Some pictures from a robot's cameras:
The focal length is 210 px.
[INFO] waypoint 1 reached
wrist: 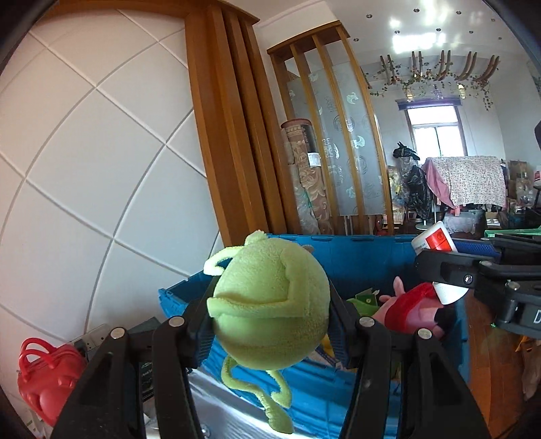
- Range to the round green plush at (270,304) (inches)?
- 2.9 inches.
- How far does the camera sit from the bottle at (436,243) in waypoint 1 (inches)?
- 3.7 inches.
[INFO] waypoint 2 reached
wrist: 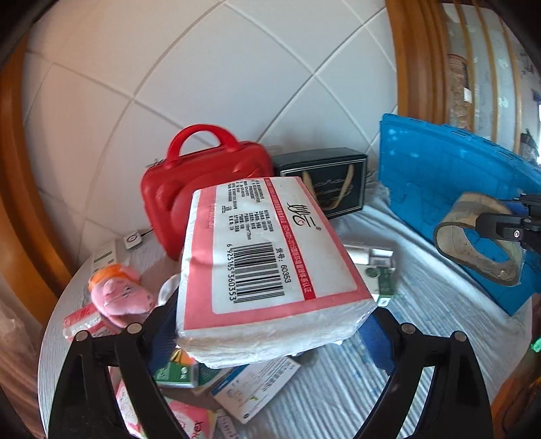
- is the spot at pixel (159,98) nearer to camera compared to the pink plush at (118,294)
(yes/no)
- No.
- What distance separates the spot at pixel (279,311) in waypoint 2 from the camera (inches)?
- 3.0 inches.
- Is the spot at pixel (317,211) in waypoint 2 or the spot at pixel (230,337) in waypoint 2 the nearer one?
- The spot at pixel (230,337) in waypoint 2.
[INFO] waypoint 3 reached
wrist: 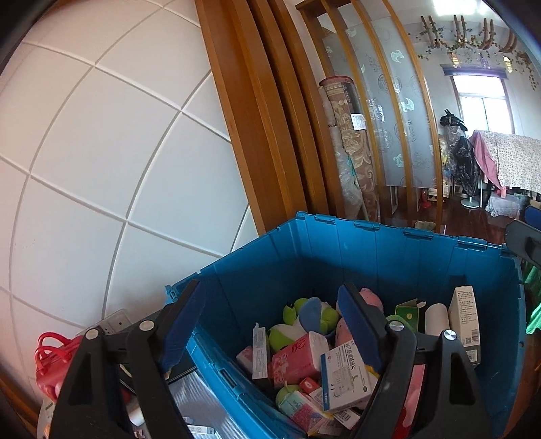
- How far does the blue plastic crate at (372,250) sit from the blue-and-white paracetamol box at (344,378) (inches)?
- 10.8 inches.
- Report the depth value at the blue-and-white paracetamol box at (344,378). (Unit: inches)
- 9.0 inches.
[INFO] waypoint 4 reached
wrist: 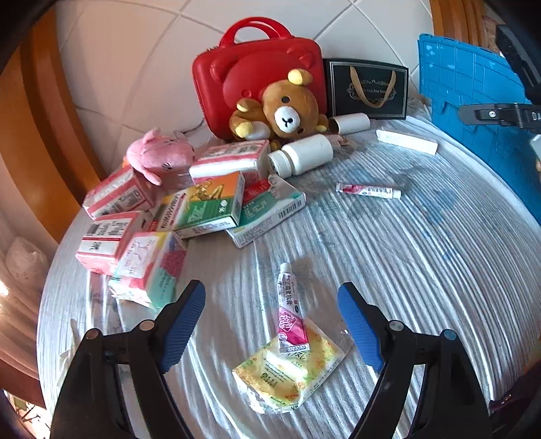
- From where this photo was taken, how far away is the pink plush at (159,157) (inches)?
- 10.8 inches.
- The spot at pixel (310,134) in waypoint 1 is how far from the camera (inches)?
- 48.9 inches.
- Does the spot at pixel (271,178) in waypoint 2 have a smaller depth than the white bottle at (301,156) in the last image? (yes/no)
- Yes.
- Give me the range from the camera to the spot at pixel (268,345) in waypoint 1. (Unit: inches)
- 2.8 inches.
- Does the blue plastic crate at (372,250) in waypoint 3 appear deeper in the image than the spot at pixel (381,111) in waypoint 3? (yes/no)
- No.
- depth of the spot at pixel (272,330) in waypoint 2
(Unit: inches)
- 2.9 inches.
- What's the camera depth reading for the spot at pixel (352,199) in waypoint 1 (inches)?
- 56.2 inches.
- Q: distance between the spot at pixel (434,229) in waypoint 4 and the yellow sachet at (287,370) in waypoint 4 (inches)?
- 9.6 inches.
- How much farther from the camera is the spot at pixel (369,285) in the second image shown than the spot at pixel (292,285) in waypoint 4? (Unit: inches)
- 5.6 inches.
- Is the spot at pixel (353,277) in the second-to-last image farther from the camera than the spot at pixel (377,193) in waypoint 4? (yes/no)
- Yes.
